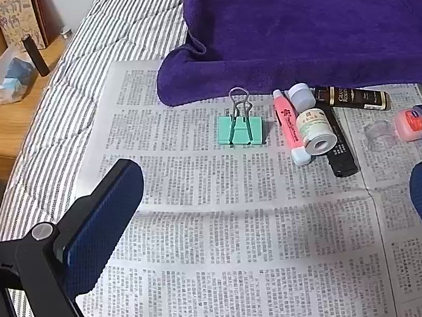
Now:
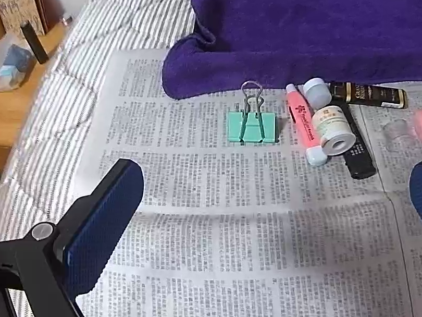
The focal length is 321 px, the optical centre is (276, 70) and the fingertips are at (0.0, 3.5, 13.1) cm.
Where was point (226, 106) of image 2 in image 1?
[217, 112]
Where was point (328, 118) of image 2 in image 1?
[310, 120]
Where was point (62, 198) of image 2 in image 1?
[65, 200]
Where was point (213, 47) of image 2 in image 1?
[204, 57]
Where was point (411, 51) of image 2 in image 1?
[394, 55]
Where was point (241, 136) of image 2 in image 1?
[231, 139]
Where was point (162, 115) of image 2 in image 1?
[157, 121]
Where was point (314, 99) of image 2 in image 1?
[299, 103]
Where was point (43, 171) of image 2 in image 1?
[47, 175]
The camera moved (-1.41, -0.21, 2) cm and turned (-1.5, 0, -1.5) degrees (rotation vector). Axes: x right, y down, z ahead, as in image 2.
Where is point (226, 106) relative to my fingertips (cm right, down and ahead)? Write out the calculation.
In image 1: (217, 112)
Lens distortion: too large to triangulate
Depth: about 30.5 cm
Right of the camera = (x - centre x) * depth / focal length = (226 - 276) * 30.5 / 321 = -4.8 cm
Down from the camera = (y - centre y) * depth / focal length = (106 - 70) * 30.5 / 321 = 3.4 cm
From the fingertips = (right, down, depth) - fingertips = (-4.8, 3.4, 30.5) - (0.0, 3.5, 13.1) = (-4.8, -0.1, 17.4) cm
Is that point where the fingertips would close? no
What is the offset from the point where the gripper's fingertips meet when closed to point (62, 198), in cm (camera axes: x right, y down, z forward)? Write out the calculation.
In image 1: (65, 200)
Lens distortion: noticeable, but triangulation still works here
With the camera's turn undone = (65, 200) rotated by (1.5, 0, 1.5) degrees = (64, 185)
Shift in y = 185 - 198 = -13 px
Pixels from centre = 185 - 70 = 115 px
Depth = (focal length * move down - pixels from centre * move ahead) / shift = (321 * (-0.21) - 115 * 2) / (-13) = (-67.41 - 230) / (-13) = -297.41 / (-13) = 22.9 cm
Right of the camera: about -19.8 cm
Down from the camera: about 11.8 cm
From the fingertips = (right, down, depth) - fingertips = (-19.8, 11.8, 22.9) - (0.0, 3.5, 13.1) = (-19.8, 8.3, 9.8) cm
Is that point where the fingertips would close? no
